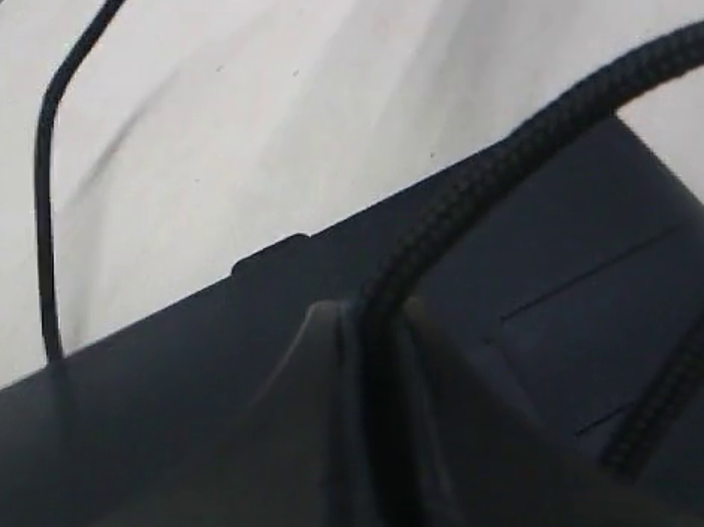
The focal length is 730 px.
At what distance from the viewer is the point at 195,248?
0.33 meters

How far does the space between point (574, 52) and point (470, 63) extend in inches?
1.97

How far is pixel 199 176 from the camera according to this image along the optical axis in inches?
13.77

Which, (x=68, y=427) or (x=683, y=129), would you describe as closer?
(x=68, y=427)

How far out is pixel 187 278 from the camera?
1.060ft

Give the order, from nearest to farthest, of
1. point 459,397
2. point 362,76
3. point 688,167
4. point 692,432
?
point 459,397, point 692,432, point 688,167, point 362,76

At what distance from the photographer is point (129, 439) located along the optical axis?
8.51 inches

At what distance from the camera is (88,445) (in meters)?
0.22

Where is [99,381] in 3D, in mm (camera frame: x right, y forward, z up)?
(-75, 226, -35)

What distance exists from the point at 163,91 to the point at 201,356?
8.07 inches

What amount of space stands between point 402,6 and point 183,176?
5.84 inches

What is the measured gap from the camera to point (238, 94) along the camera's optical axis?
373 mm

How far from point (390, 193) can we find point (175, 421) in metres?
0.15

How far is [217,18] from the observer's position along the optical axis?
0.41m

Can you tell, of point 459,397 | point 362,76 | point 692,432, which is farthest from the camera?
point 362,76

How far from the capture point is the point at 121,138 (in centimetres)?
37.2

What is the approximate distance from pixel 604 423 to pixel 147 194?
0.23 metres

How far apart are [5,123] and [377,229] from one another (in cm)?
25.6

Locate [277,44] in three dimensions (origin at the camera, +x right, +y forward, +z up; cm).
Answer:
(-4.0, 38.7, 11.8)

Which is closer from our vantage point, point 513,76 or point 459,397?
point 459,397

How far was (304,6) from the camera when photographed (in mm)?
398

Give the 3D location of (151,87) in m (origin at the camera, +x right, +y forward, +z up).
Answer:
(-0.106, 0.387, 0.094)

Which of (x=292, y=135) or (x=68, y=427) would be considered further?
(x=292, y=135)
